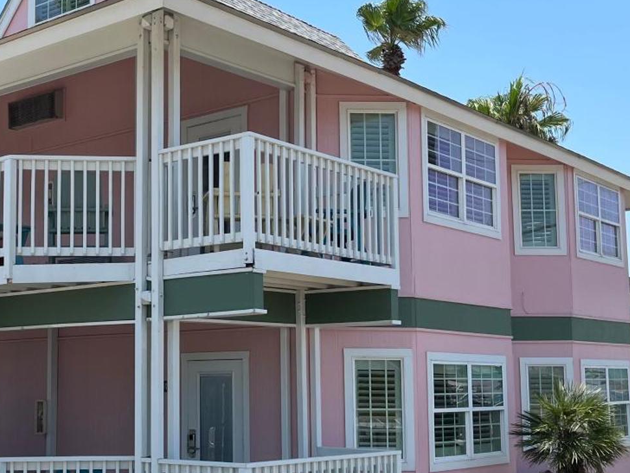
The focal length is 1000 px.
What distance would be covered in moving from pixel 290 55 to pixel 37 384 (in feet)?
24.0

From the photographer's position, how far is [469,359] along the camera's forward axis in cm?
1497

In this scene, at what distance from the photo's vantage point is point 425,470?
540 inches

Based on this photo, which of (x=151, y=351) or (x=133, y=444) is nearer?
(x=151, y=351)

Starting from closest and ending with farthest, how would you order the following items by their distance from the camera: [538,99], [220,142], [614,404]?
[220,142]
[614,404]
[538,99]

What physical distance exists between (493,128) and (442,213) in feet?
6.26

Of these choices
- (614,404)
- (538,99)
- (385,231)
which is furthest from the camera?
(538,99)

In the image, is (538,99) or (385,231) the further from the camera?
(538,99)

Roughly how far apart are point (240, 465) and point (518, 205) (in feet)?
31.4

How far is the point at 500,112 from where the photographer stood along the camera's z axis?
28.1 meters

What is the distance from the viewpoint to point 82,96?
49.6ft

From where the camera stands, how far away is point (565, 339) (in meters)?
17.9

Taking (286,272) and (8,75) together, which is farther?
(8,75)

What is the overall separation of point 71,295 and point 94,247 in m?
1.01

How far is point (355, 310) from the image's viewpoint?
1277cm

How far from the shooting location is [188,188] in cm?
1073

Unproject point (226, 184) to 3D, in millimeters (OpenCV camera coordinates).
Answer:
(-1121, -650, 12481)

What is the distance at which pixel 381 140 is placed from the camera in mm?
14164

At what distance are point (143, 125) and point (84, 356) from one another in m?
5.43

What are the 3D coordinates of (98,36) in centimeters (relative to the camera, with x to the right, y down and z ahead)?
(-255, -237, 1160)

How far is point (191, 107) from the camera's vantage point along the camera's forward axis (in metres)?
14.5

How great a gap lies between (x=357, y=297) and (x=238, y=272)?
112 inches

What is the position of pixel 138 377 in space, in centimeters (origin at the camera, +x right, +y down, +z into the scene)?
(-194, 154, 1078)
